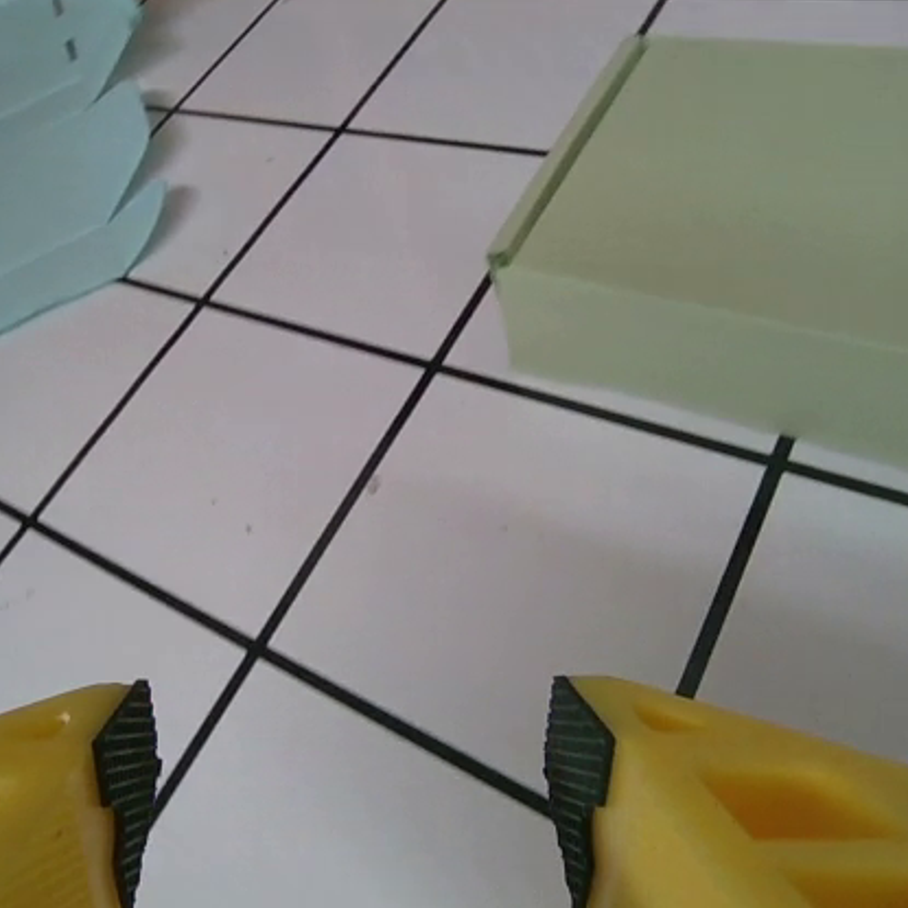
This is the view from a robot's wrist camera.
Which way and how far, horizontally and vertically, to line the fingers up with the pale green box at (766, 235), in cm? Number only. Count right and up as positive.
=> (10.2, 1.8)
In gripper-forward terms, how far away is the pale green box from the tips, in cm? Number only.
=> 13.6
